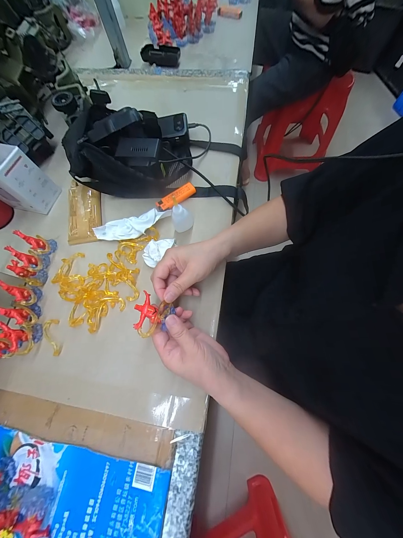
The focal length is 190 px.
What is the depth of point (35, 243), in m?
0.33
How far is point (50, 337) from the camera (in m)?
0.30
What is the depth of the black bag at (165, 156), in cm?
36.7
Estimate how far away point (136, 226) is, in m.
0.33
